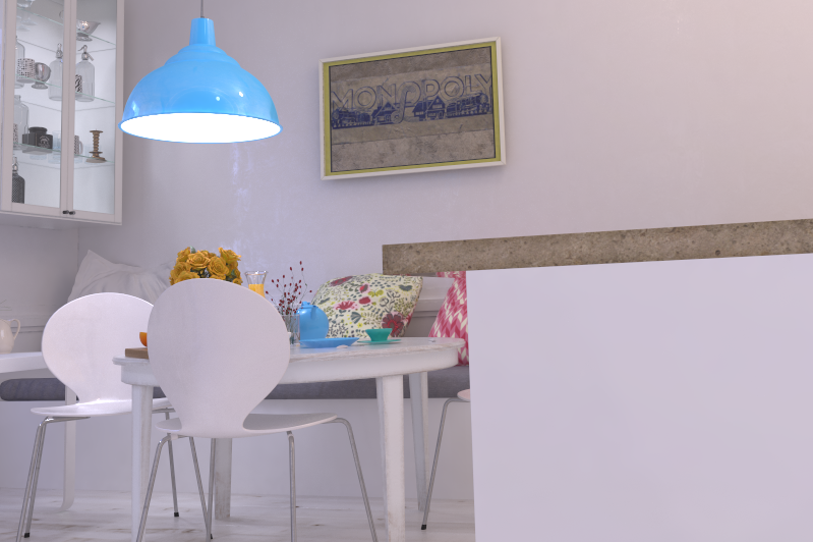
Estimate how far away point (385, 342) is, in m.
2.974
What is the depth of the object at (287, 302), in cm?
305.4
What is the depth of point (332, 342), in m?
2.905
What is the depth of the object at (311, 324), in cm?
321.1
